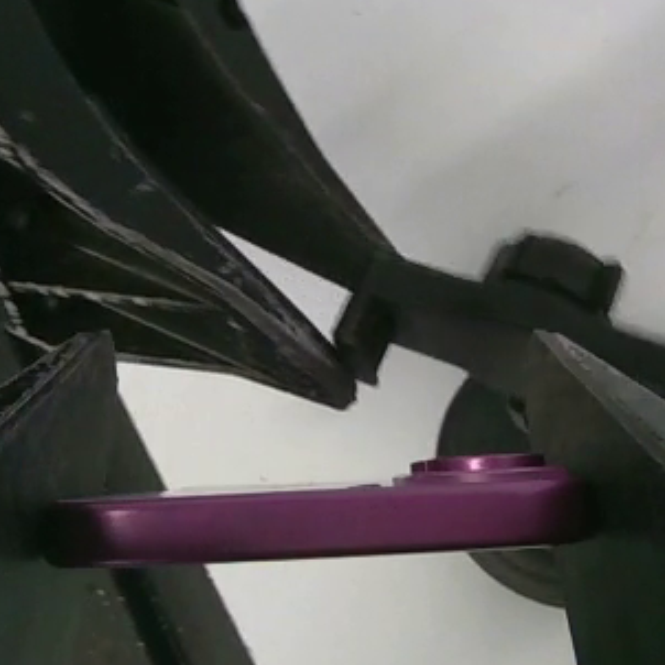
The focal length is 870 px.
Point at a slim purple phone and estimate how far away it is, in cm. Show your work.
Location: (500, 498)
Opposite edges: (46, 526), (583, 497)
Span in pixels = sqrt((583 - 46)^2 + (526 - 497)^2) = 538 px
Physical span: about 6.8 cm
Depth = focal length * physical span / span in pixels = 870 * 6.8 / 538 = 11.0 cm
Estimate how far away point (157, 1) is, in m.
0.178
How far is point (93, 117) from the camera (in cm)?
16.2
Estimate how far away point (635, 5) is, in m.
0.423
